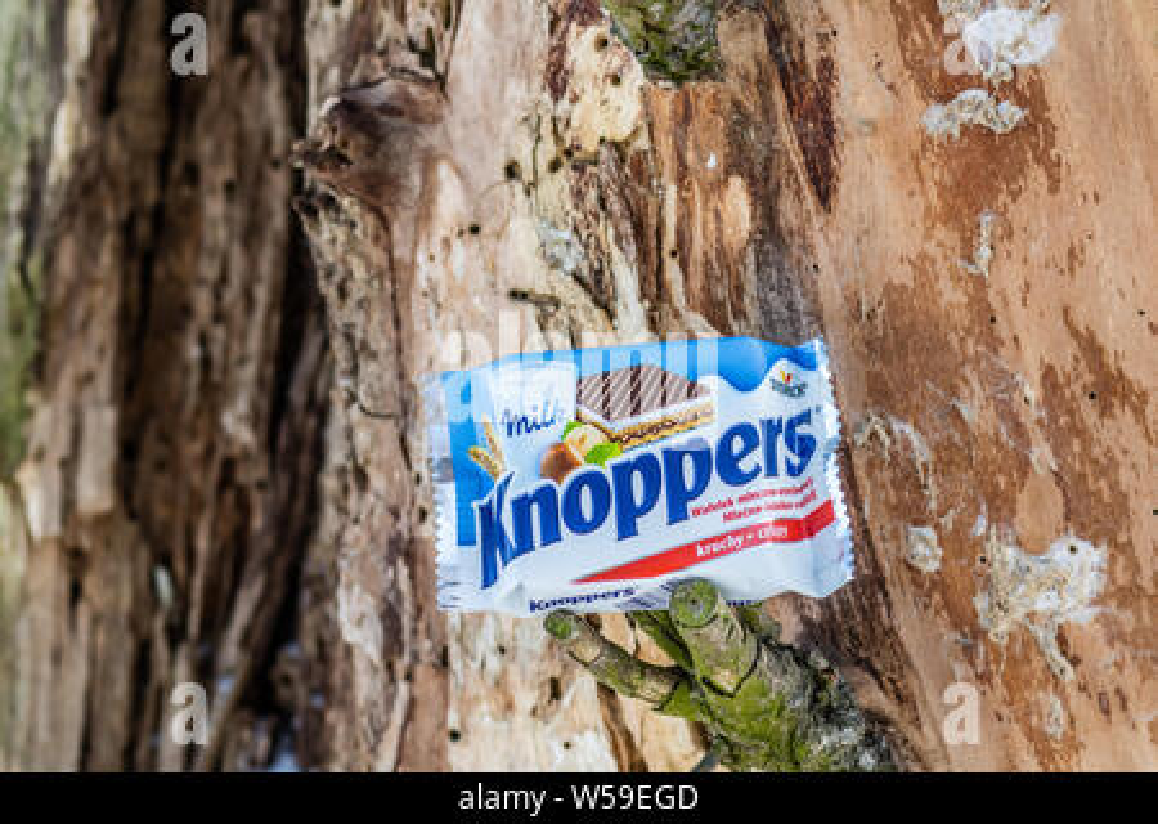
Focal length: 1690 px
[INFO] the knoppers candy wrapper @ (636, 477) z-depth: 0.39 meters
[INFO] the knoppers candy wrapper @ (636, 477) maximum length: 0.09 meters
